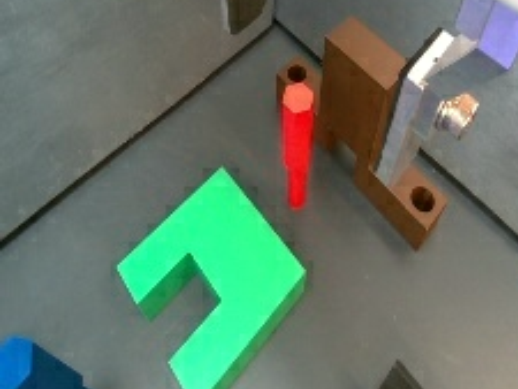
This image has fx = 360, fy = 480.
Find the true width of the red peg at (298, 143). 1.9 centimeters wide.
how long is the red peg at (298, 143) Roughly 9.9 centimeters at its longest.
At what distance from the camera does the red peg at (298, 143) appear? Approximately 26.3 centimeters.
